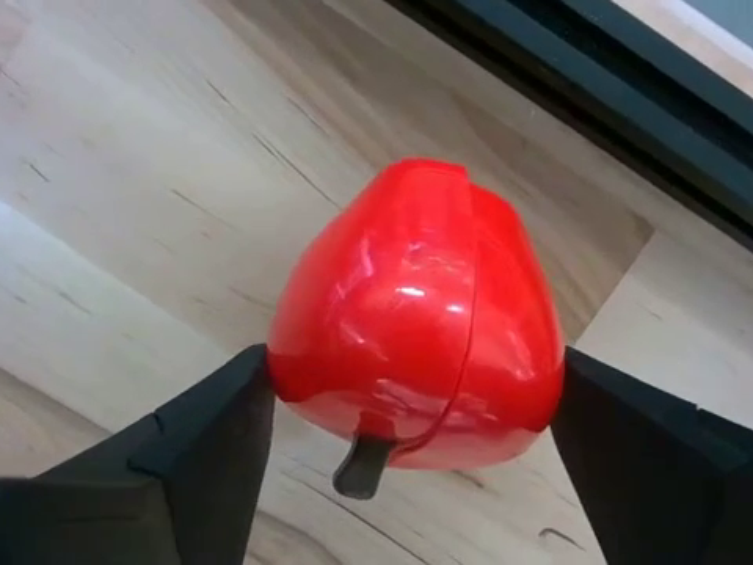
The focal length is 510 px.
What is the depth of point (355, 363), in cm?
8.4
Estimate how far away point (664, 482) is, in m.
0.070
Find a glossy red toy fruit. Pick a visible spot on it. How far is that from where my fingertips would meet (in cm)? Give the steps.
Where the fingertips would meet: at (423, 367), depth ≈ 10.9 cm
Glossy red toy fruit: at (416, 361), depth ≈ 8.2 cm
Forward = object depth − fingertip depth = 8.2 − 10.9 = -2.7 cm
Right of the fingertips ≈ -0.4 cm
Down from the fingertips ≈ -0.5 cm
Distance = √(forward² + right² + down²) = √((-2.7)² + (-0.4)² + (-0.5)²) = 2.8 cm
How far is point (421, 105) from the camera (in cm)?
13.0
